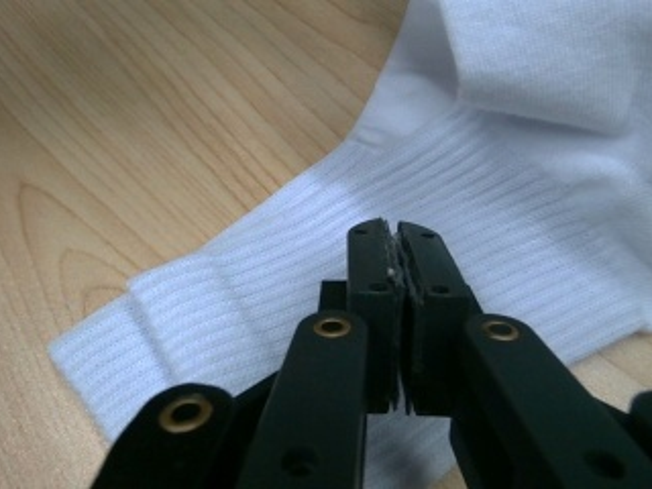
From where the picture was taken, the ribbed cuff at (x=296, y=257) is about 121mm away.
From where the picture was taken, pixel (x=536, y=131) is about 128mm away.
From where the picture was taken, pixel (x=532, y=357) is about 63mm away.
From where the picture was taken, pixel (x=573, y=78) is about 115mm away.
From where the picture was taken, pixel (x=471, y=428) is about 70mm away.
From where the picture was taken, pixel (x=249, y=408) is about 64mm away.
